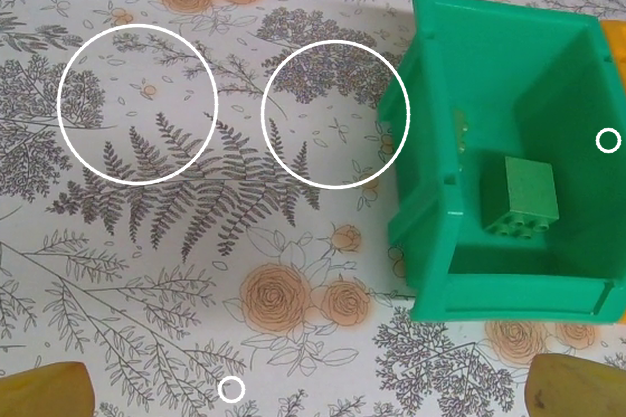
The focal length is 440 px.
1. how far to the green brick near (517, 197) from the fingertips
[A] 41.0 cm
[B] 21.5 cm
B
